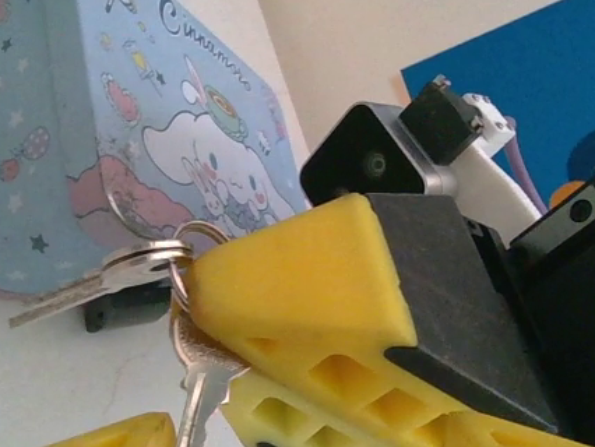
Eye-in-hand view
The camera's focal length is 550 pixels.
depth of the key seen at x=186, y=440

9.4cm.

What's the distance to the point at x=63, y=280 from the camera position?

18.8cm.

I'd like the distance from the camera to the point at x=397, y=415.

10.2cm.

what depth is the pale blue tin seen at x=91, y=112 at

17.2cm.

